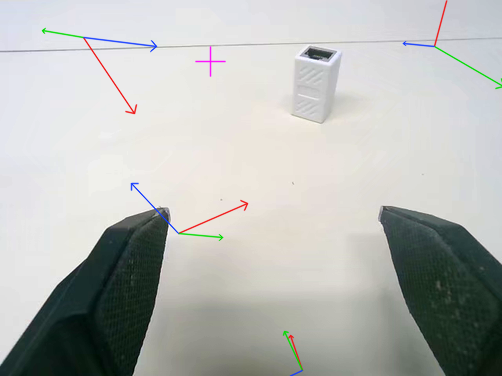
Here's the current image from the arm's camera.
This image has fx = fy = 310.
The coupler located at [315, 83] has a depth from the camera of sixteen centimetres.
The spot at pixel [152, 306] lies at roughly eight centimetres from the camera.
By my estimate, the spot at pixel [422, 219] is eight centimetres from the camera.
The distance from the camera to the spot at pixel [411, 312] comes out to eight centimetres.
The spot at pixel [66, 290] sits six centimetres from the camera.
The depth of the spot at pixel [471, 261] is six centimetres.
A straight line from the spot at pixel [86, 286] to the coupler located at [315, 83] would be fourteen centimetres long.
